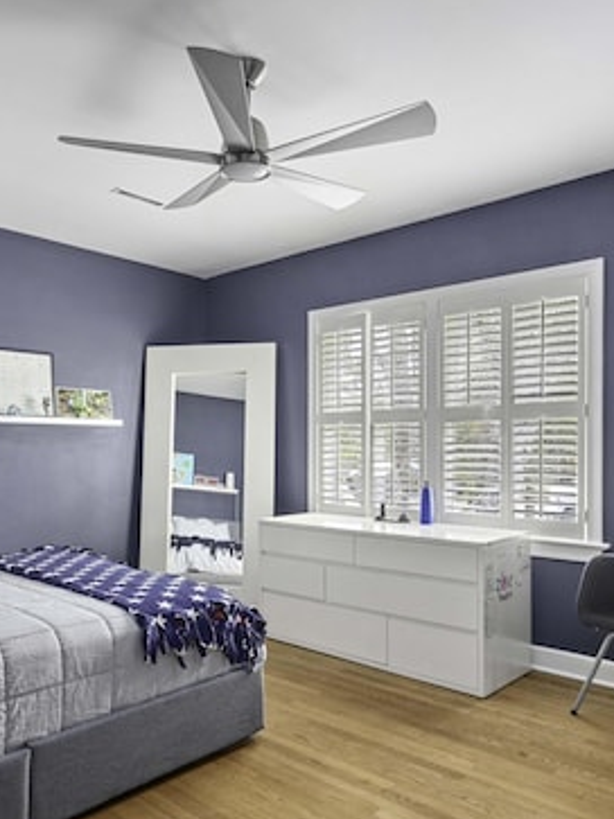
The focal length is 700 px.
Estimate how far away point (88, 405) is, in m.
4.898
